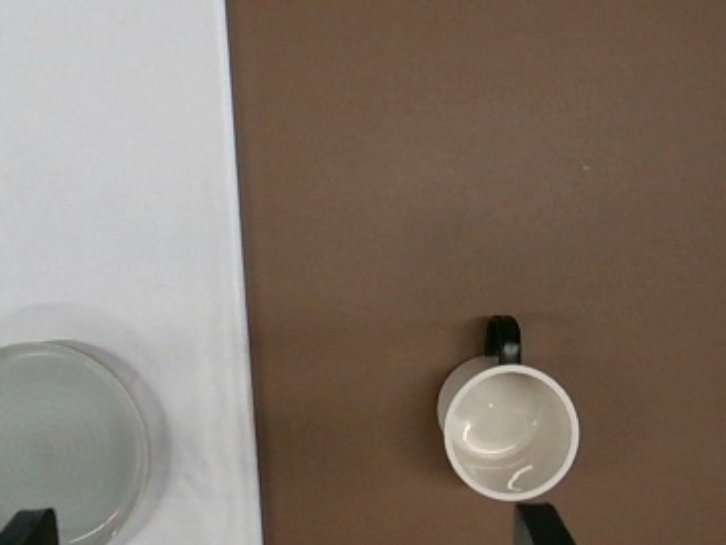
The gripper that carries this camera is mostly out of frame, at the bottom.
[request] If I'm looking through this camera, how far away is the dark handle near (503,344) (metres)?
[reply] 0.588
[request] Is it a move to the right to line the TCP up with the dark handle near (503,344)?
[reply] yes
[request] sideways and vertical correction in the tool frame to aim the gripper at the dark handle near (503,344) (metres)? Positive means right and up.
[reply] 0.141, -0.070
